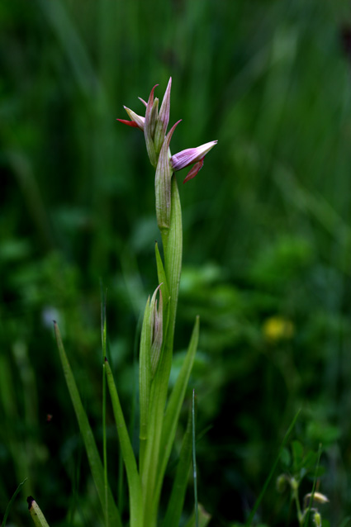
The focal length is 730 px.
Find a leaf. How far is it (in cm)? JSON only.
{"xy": [176, 405], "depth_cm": 29.0}
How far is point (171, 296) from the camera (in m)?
0.275
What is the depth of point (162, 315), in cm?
27.1
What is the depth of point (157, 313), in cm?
27.2
